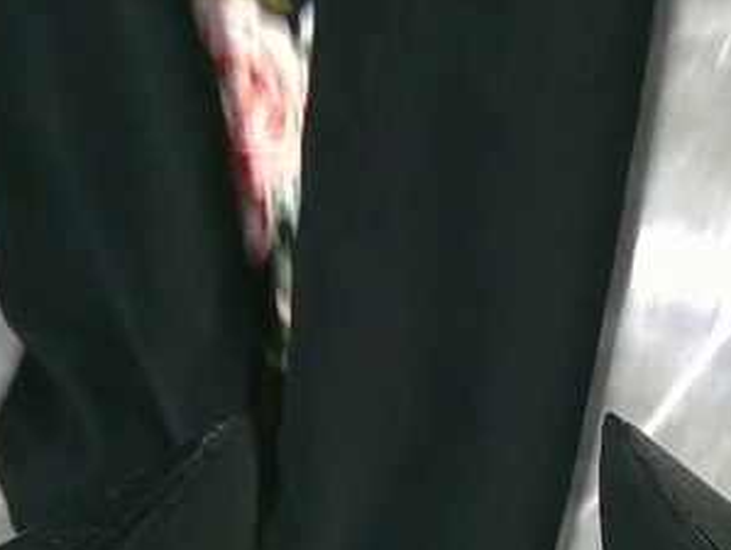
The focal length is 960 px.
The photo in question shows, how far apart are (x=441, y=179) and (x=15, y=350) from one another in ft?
0.778

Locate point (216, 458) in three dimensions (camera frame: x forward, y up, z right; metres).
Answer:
(0.127, -0.024, -0.019)

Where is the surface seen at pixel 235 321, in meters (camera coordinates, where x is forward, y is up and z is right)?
(0.296, -0.014, -0.039)

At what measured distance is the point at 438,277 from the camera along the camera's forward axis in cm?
24.7

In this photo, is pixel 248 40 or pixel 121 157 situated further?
pixel 121 157

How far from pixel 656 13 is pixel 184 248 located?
0.530 ft

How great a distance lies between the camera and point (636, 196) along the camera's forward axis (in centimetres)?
21.3

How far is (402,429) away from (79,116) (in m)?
0.147

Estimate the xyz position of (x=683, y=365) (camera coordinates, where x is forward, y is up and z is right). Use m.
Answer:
(0.216, -0.021, 0.073)

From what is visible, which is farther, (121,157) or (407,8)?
(121,157)

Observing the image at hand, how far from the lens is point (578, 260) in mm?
220

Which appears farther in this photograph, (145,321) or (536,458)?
(145,321)

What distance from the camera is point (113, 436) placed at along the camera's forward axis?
1.111 ft

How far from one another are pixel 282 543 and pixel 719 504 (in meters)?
0.235

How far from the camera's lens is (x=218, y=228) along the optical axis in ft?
0.949

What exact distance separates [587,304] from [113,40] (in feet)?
0.550

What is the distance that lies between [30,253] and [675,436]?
244mm

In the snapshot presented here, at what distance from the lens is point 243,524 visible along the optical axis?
0.142 meters

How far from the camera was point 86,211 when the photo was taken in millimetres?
328

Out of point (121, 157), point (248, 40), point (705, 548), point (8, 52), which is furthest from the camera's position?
point (8, 52)

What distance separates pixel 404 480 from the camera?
10.83 inches

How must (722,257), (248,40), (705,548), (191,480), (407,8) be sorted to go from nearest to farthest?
(705,548), (191,480), (722,257), (407,8), (248,40)

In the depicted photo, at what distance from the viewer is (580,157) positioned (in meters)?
0.212
